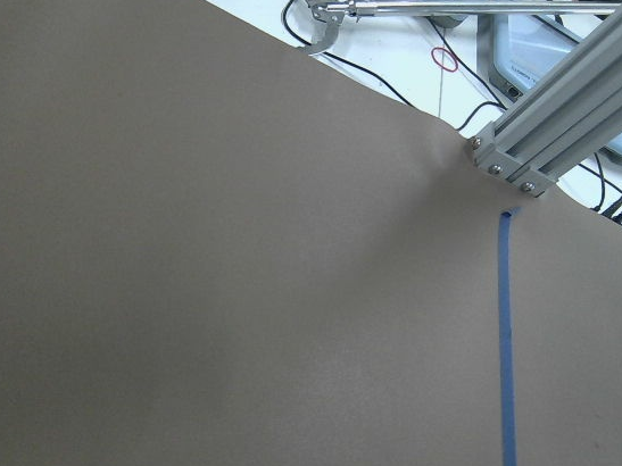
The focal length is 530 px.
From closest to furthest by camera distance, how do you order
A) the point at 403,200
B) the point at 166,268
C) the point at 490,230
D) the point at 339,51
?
1. the point at 166,268
2. the point at 403,200
3. the point at 490,230
4. the point at 339,51

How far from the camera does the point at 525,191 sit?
16.63 inches

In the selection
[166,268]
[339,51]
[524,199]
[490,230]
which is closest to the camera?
[166,268]

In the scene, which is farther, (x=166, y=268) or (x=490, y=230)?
(x=490, y=230)

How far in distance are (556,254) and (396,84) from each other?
11.66 inches

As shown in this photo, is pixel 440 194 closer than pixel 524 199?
Yes

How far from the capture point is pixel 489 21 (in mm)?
788

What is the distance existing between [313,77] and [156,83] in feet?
0.387

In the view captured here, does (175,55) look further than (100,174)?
Yes

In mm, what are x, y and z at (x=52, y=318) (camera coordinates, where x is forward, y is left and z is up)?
(230, 112, -37)

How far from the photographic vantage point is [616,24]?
322 mm

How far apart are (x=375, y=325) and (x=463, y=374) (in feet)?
0.204

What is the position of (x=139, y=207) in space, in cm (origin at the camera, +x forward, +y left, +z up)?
(27.5, 8.9, 1.3)

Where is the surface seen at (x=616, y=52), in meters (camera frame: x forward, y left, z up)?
(0.323, -0.187, 0.110)

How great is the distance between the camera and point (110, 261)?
0.834ft

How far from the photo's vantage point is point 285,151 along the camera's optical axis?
1.115ft

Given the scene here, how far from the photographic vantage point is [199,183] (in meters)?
0.299

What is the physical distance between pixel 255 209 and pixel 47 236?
0.109 m

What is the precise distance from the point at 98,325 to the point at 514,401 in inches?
9.49

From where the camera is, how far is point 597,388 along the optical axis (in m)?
0.355

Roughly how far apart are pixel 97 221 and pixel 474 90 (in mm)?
561

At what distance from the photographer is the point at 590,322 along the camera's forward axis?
15.30 inches

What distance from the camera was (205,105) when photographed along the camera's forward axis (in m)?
0.330
